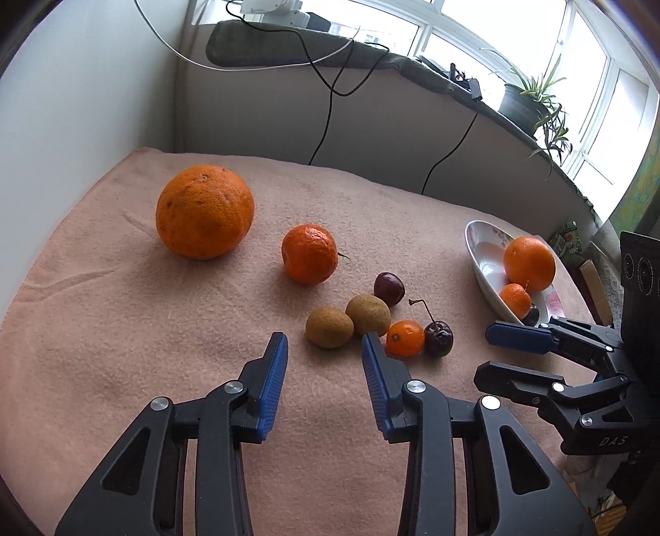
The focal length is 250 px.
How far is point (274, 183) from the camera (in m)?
0.25
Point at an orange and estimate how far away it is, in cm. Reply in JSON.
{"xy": [205, 209], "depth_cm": 13.7}
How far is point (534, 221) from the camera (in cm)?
59.9
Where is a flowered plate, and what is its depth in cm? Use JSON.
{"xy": [486, 243], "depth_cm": 26.6}
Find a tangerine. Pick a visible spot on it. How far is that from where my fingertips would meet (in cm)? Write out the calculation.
Where the fingertips would meet: pixel (324, 340), depth ≈ 13.1 cm
Tangerine: pixel (310, 257), depth ≈ 15.8 cm
Forward = object depth - fingertip depth = 15.8 - 13.1 = 2.7 cm
Right of the fingertips ≈ -0.9 cm
Down from the fingertips ≈ -4.5 cm
Distance = √(forward² + right² + down²) = √(2.7² + (-0.9)² + (-4.5)²) = 5.3 cm
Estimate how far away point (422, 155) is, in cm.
42.8
